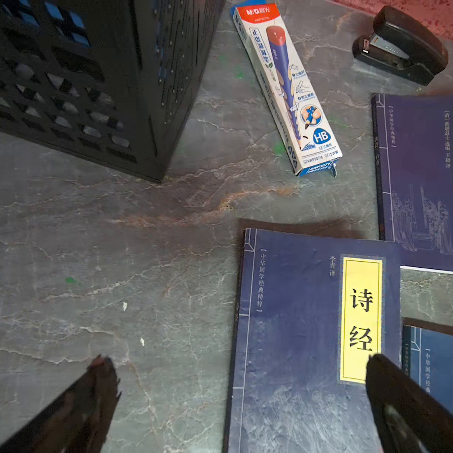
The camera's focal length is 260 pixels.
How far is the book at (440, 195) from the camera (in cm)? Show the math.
Physical span ≈ 18.4 cm
Endpoints: (438, 96), (443, 272)
Apparent span = √((443 − 438)² + (272 − 96)²) = 176 px
Depth = focal length × physical span ÷ apparent span = 260 × 18.4 ÷ 176 = 27.2 cm
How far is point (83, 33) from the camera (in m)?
0.11
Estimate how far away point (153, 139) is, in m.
0.17
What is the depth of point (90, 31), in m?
0.10
